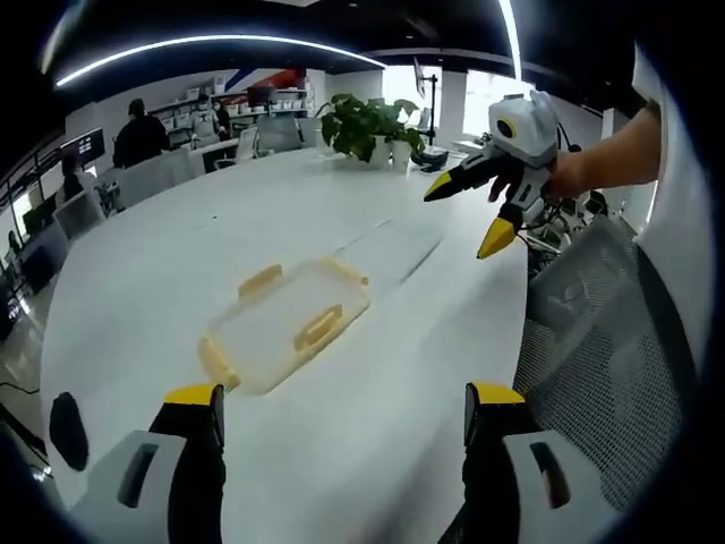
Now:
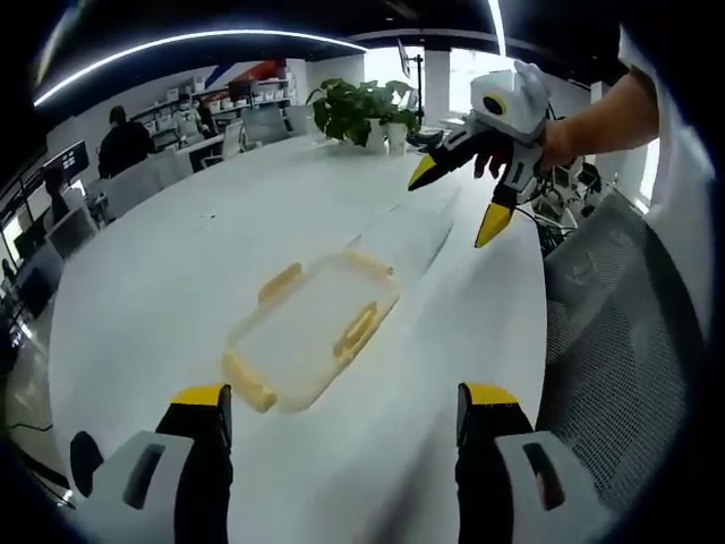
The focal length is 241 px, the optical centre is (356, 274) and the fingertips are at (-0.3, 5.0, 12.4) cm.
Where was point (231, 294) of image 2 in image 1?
[218, 288]
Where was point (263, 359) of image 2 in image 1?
[235, 346]
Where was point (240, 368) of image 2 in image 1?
[214, 352]
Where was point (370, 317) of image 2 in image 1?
[334, 319]
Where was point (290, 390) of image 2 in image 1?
[255, 376]
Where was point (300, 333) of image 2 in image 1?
[271, 327]
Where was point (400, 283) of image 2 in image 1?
[372, 293]
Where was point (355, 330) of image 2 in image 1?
[316, 327]
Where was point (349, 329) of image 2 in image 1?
[310, 325]
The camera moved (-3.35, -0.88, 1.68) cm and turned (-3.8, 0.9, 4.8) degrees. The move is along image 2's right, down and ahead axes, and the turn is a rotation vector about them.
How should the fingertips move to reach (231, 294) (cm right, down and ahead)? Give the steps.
In image 1: (218, 288)
Lens distortion: too large to triangulate
Estimated depth ≈ 26.4 cm
Right of the camera ≈ -15.1 cm
Down from the camera ≈ 2.4 cm
Offset = (right, down, depth) - fingertips = (-15.1, 2.4, 26.4) - (-0.3, 5.0, 12.4) = (-14.8, -2.6, 14.0) cm
Between the fingers? no
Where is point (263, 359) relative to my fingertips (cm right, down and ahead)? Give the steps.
In image 1: (235, 346)
Lens distortion: too large to triangulate
Estimated depth ≈ 20.0 cm
Right of the camera ≈ -8.6 cm
Down from the camera ≈ 7.7 cm
Offset = (right, down, depth) - fingertips = (-8.6, 7.7, 20.0) - (-0.3, 5.0, 12.4) = (-8.3, 2.7, 7.6) cm
Between the fingers? no
